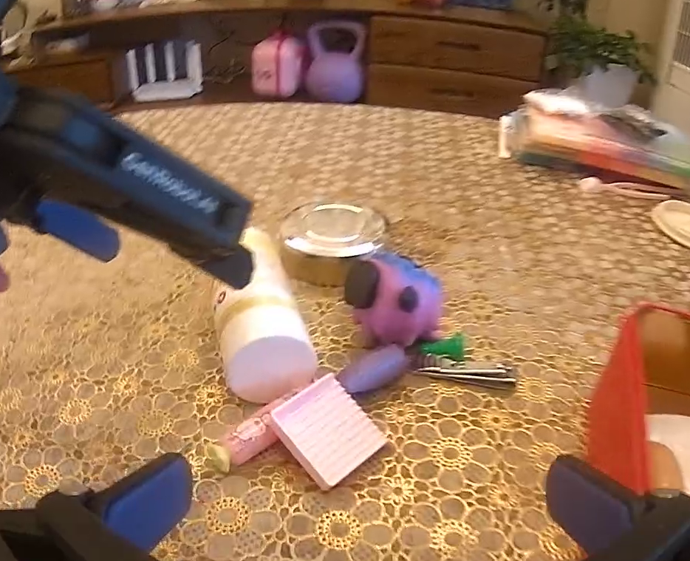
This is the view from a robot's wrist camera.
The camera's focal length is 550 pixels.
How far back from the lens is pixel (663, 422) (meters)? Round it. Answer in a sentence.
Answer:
In this image, the depth of pixel (663, 422) is roughly 0.24 m.
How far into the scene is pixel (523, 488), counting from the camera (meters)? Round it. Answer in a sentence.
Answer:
The camera is separated from pixel (523, 488) by 0.23 m.
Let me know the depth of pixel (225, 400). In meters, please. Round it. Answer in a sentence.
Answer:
Pixel (225, 400) appears at a camera distance of 0.27 m.
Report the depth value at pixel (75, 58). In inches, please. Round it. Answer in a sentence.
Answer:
From the viewpoint of this photo, pixel (75, 58) is 63 in away.
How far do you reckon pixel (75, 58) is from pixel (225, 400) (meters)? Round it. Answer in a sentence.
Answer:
Pixel (75, 58) and pixel (225, 400) are 1.78 m apart.
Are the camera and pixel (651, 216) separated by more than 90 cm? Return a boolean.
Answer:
false
